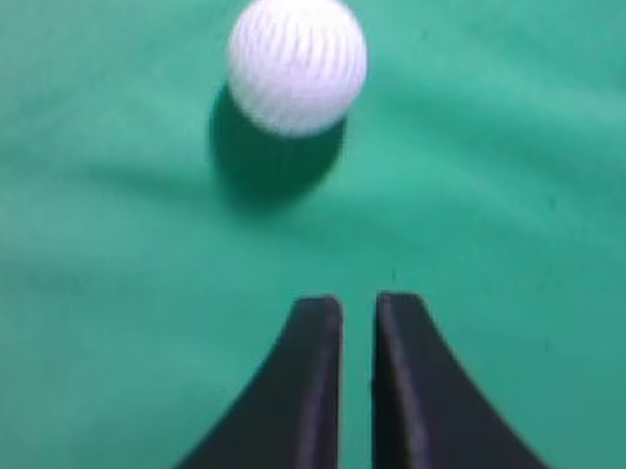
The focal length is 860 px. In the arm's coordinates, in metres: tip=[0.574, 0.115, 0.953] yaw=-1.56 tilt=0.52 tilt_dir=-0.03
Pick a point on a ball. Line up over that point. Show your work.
Ball: pixel (296, 48)
Going straight down, the gripper lands at: (344, 311)
Error right in the image ≈ -0.015 m
Error up in the image ≈ 0.070 m
Image right, in the arm's axes = (cos(yaw), sin(yaw)) = (cos(-1.56), sin(-1.56)) = (0.011, -1.000)
Image up, in the arm's axes = (-sin(yaw), cos(yaw)) = (1.000, 0.011)
Move = error right × image right + error up × image up = -0.015 × (0.011, -1.000) + 0.070 × (1.000, 0.011) = (0.070, 0.016) m
New position = tip + move = (0.574, 0.115) + (0.070, 0.016) = (0.644, 0.131) m
Distance to move = √(0.070² + 0.016²) = 0.072 m
Lined up before the move (within 0.02 m)? 0.072 ≥ 0.02, so no
